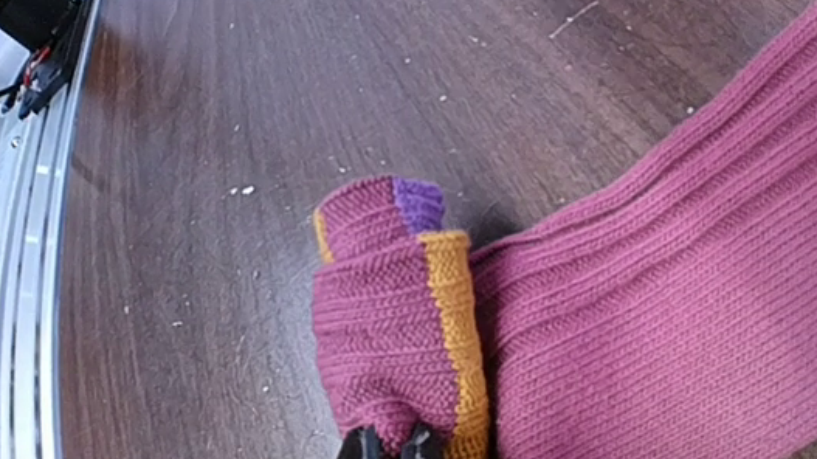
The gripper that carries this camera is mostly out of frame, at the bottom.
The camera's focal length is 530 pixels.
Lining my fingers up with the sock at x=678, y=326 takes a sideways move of 51 mm to the right.
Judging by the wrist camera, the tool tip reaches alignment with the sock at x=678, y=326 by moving up.
